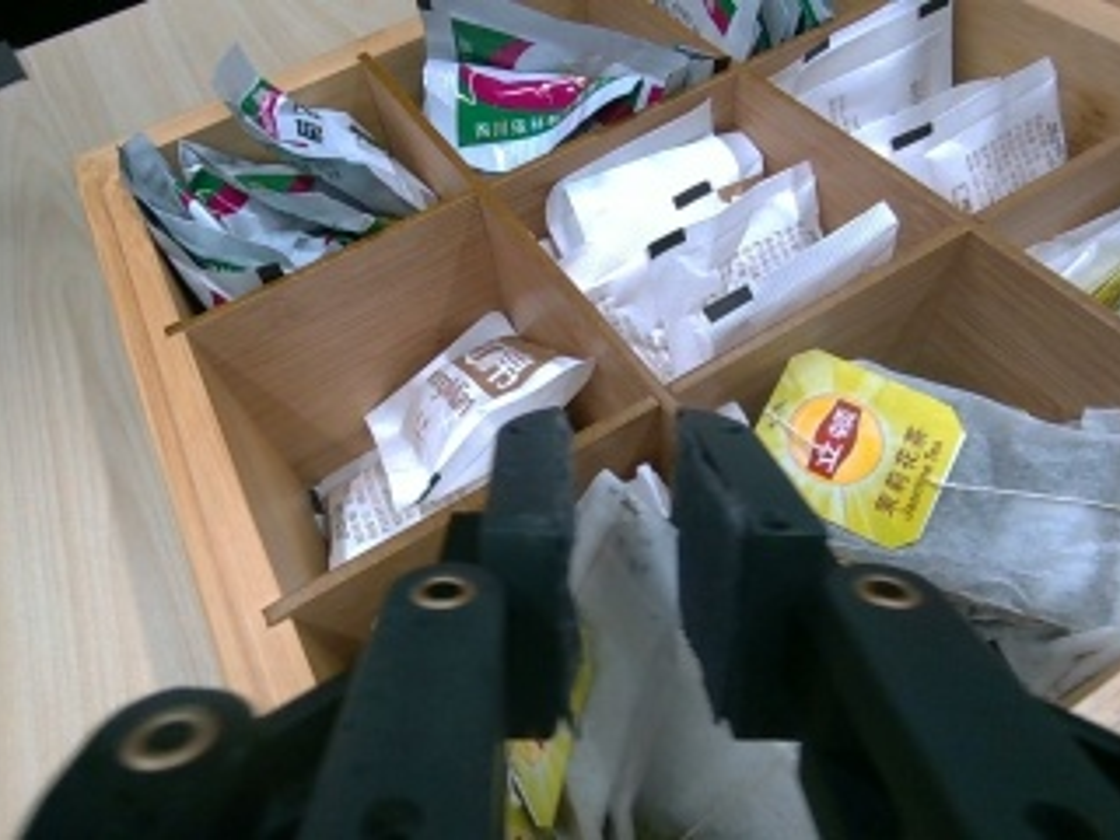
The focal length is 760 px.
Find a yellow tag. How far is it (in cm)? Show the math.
Position in the image: (859, 435)
Edge pixels: (768, 410), (937, 484)
Apparent size = sqrt((937 - 768)**2 + (484 - 410)**2) = 184 px
Real size ~ 3.0 cm
Distance from the camera = focal length * real size / apparent size = 760 * 3.0 / 184 = 12.4 cm
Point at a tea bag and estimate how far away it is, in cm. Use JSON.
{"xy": [1023, 547], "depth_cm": 12.3}
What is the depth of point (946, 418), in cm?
13.1
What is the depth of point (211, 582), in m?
0.119
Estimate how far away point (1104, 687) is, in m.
0.090
